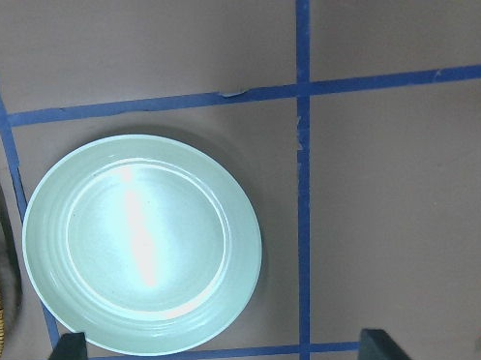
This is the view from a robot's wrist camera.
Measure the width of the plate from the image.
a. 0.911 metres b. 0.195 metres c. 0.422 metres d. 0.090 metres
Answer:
b.
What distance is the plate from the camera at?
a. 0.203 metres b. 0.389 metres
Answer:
b.
